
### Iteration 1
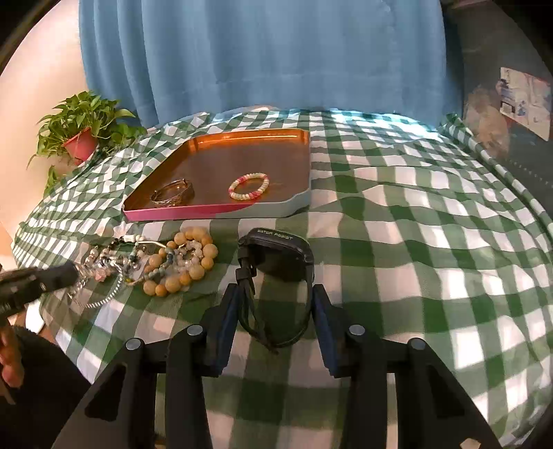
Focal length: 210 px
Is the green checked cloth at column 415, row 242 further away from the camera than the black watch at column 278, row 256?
Yes

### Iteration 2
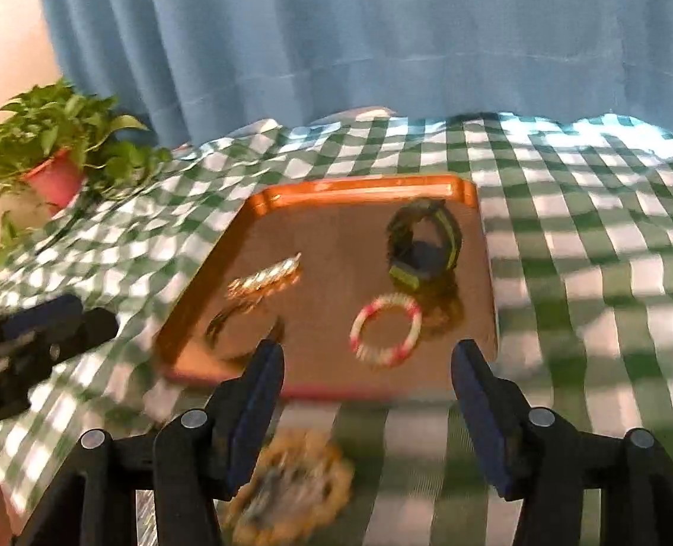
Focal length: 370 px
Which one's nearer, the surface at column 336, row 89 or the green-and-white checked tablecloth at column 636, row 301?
green-and-white checked tablecloth at column 636, row 301
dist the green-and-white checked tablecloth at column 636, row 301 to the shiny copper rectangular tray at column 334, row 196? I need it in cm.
32
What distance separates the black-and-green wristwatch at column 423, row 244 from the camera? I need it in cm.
28
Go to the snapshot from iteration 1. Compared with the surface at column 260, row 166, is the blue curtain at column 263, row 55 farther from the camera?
Yes
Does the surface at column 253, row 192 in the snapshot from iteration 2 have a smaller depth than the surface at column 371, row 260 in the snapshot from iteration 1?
No
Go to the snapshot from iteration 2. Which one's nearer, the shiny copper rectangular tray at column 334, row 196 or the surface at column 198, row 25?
shiny copper rectangular tray at column 334, row 196
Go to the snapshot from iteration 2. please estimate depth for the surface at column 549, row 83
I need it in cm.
37
